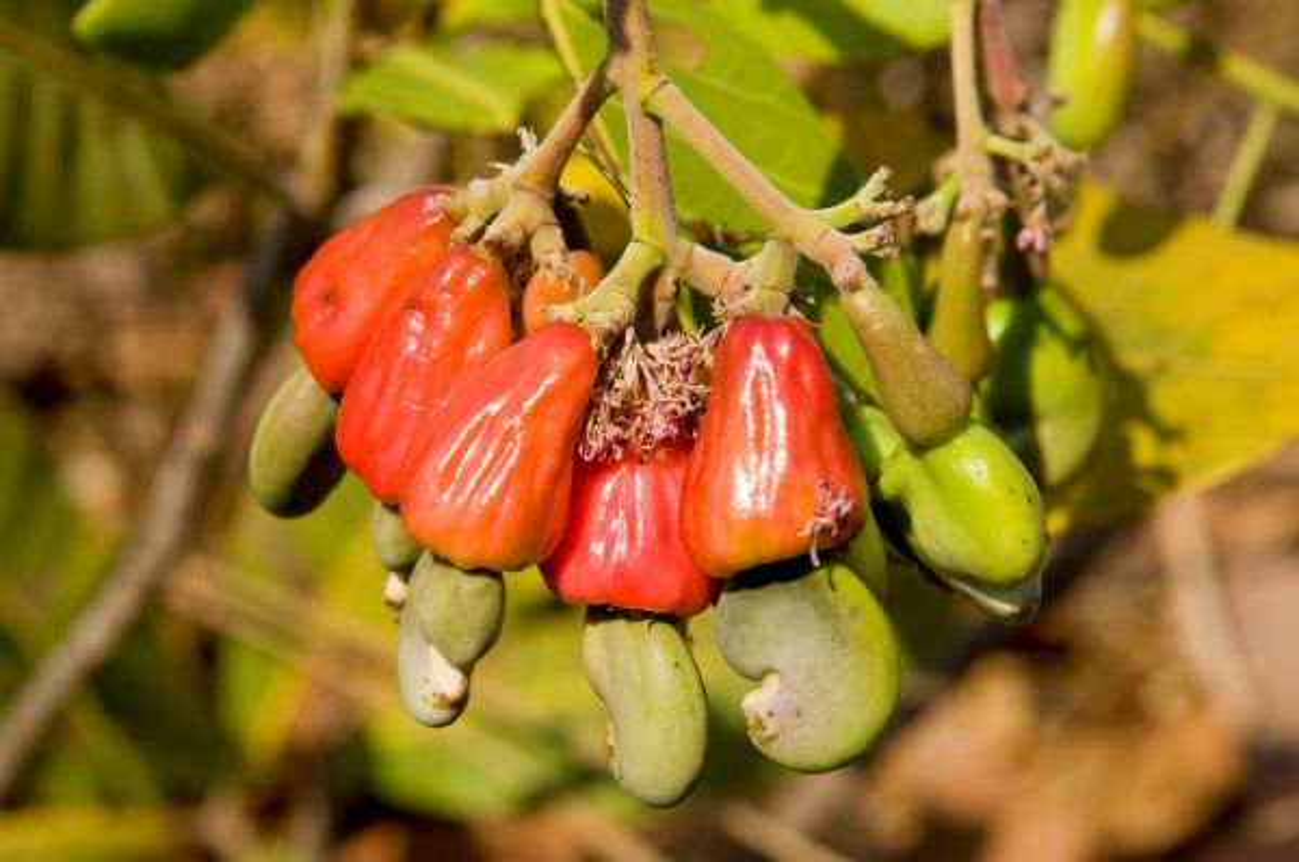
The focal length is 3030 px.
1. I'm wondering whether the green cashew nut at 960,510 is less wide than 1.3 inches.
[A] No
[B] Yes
B
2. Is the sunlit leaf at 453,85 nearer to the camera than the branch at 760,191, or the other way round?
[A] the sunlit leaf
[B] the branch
B
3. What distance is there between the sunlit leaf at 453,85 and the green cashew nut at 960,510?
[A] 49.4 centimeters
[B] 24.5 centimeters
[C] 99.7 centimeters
B
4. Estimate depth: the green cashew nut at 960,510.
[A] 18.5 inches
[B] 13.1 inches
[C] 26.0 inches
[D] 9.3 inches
A
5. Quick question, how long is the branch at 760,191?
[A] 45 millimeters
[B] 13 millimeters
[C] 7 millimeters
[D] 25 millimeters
A
